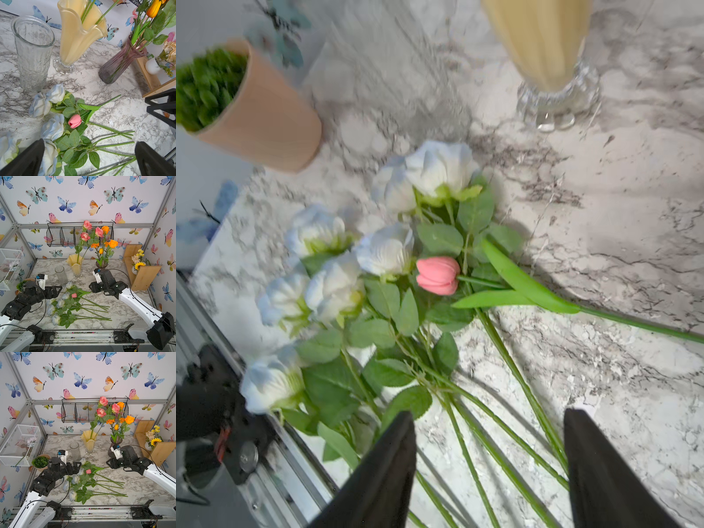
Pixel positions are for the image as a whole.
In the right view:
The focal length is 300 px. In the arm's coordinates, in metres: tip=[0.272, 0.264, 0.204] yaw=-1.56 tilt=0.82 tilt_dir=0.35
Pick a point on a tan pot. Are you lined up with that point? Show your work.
Tan pot: at (264, 123)
Where the gripper would land if lowered straight down: (556, 386)
Gap right in the image ≈ -0.331 m
Gap up in the image ≈ 0.286 m
Image right, in the arm's axes = (cos(yaw), sin(yaw)) = (cos(-1.56), sin(-1.56)) = (0.011, -1.000)
Image up, in the arm's axes = (-sin(yaw), cos(yaw)) = (1.000, 0.011)
Move = gap right × image right + gap up × image up = -0.331 × (0.011, -1.000) + 0.286 × (1.000, 0.011) = (0.282, 0.334) m
Target = tip + move = (0.272, 0.264) + (0.282, 0.334) = (0.554, 0.598) m
Length of the move = √(0.282² + 0.334²) = 0.437 m
Lined up (within 0.02 m)? 0.437 ≥ 0.02, so no
